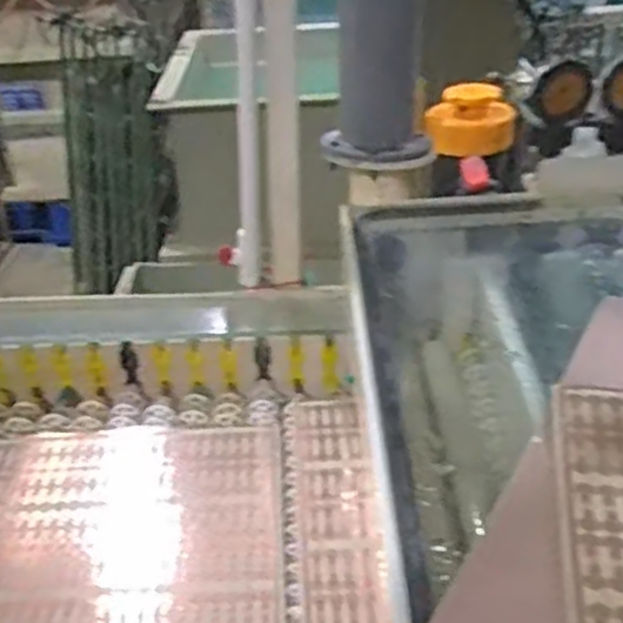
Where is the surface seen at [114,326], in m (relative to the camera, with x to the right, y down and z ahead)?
(-0.281, 0.024, 1.123)

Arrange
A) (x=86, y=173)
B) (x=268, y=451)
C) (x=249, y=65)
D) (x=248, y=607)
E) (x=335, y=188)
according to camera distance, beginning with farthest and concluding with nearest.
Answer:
(x=86, y=173) > (x=335, y=188) > (x=249, y=65) > (x=268, y=451) > (x=248, y=607)

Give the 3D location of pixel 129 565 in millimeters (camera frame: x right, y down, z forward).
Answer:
(-184, 257, 766)

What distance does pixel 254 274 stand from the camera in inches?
46.30

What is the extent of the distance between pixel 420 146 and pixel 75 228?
193.3 centimetres

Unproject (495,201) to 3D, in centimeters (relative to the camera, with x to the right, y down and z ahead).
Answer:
(24.9, -14.4, 112.6)

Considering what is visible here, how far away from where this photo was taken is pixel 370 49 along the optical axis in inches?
44.98

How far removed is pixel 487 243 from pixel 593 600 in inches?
26.85

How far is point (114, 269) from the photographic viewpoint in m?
2.79

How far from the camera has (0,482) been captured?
0.87 metres

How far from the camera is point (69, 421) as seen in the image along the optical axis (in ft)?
3.25

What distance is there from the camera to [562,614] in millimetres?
457

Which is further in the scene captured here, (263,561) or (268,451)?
(268,451)

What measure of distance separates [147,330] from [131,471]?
294 mm

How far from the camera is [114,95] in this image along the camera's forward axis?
98.15 inches

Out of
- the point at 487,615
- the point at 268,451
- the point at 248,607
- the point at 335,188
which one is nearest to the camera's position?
the point at 487,615

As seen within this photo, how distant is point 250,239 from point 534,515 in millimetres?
704

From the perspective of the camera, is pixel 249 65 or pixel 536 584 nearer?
pixel 536 584

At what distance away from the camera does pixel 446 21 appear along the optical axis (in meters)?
2.13

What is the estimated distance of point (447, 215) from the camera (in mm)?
1128

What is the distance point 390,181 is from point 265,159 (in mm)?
208

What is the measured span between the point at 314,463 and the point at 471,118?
677mm

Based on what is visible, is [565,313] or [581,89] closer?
[565,313]
